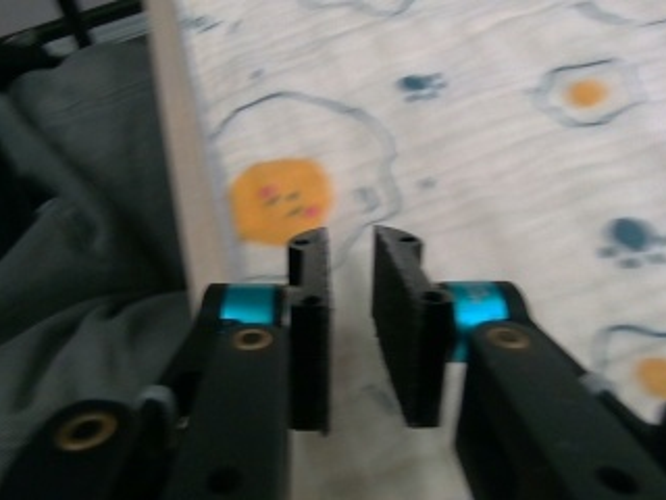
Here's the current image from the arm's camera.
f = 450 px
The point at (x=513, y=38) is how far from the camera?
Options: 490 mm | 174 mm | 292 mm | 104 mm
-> 174 mm
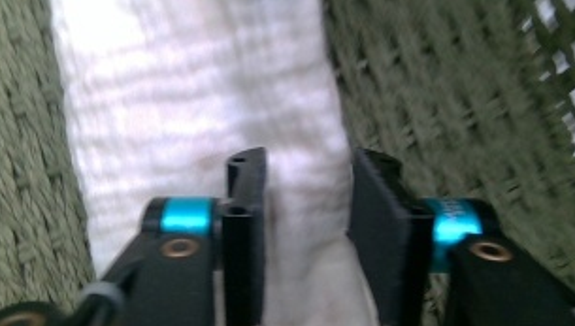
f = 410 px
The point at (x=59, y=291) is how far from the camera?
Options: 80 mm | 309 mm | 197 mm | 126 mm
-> 126 mm
